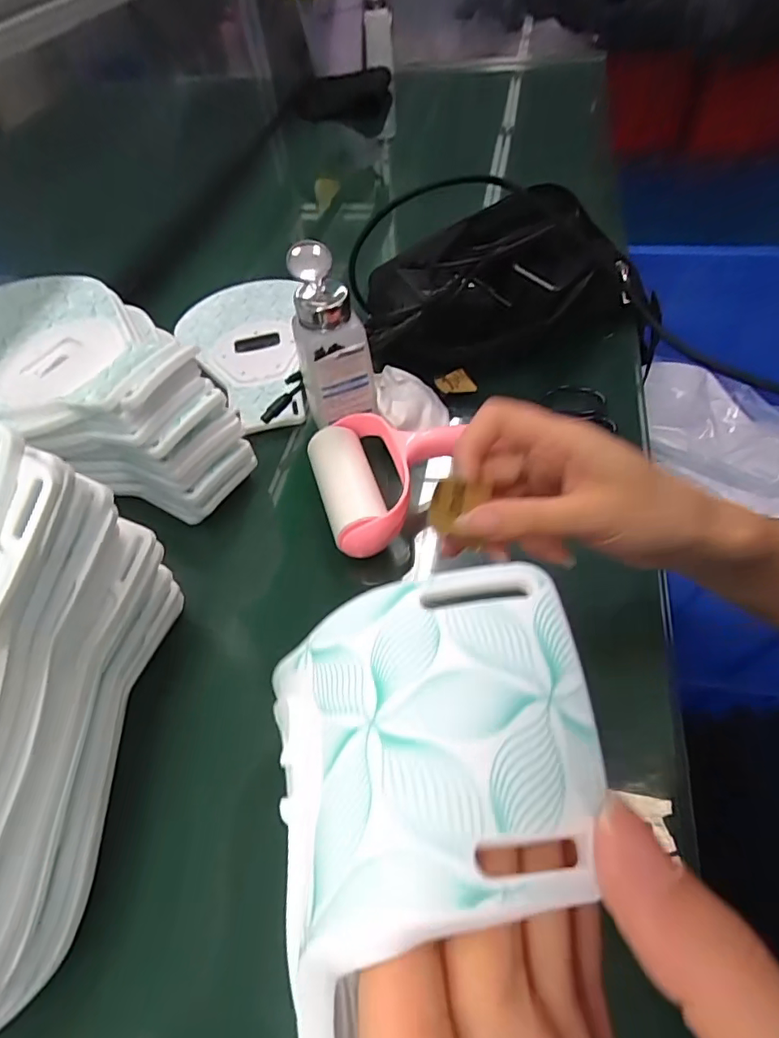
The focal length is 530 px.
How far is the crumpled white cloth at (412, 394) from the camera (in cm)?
47.0
